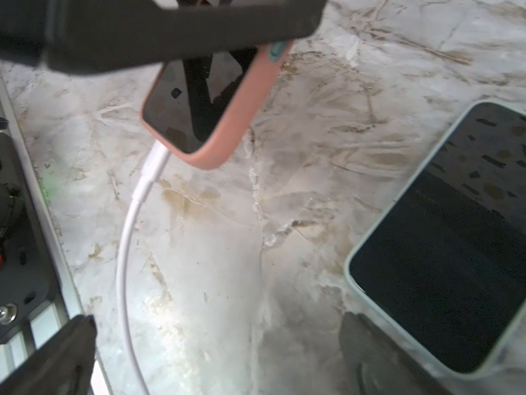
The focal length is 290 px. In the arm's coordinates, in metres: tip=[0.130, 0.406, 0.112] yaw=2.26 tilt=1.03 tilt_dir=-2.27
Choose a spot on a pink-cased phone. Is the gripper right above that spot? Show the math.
Pink-cased phone: at (214, 151)
Going straight down, the gripper lands at: (267, 339)
Error right in the picture ≈ 0.005 m, after correcting for the viewing angle (in raw pixels, the point is left of the landing spot)
Error up in the picture ≈ 0.047 m
Picture right, in the arm's axes = (cos(yaw), sin(yaw)) = (cos(2.26), sin(2.26)) = (-0.636, 0.772)
Picture up, in the arm's axes = (-sin(yaw), cos(yaw)) = (-0.772, -0.636)
Move = error right * picture right + error up * picture up = 0.005 * (-0.636, 0.772) + 0.047 * (-0.772, -0.636) = (-0.039, -0.026) m
Goal = tip + move = (0.130, 0.406) + (-0.039, -0.026) = (0.091, 0.380) m
Length of the move = sqrt((-0.039)^2 + (-0.026)^2) = 0.047 m
Lined up (within 0.02 m)? 0.047 >= 0.02, so no
